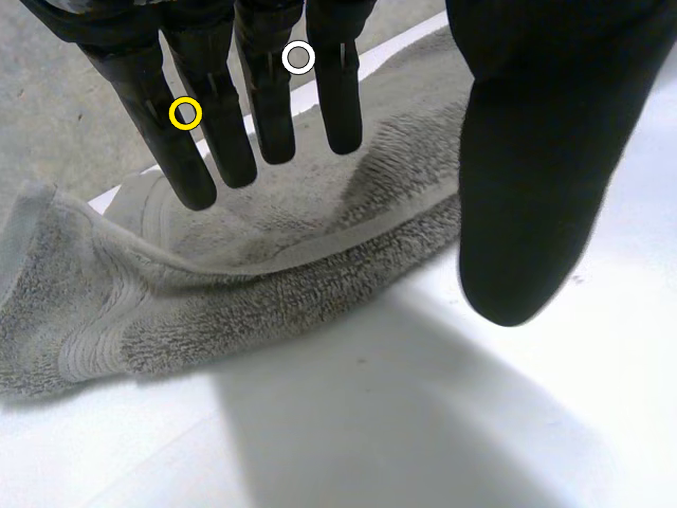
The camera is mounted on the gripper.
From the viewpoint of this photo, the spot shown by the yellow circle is 61.3 centimetres away.
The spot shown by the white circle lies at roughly 66.9 centimetres from the camera.
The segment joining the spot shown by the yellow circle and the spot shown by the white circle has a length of 20.4 centimetres.
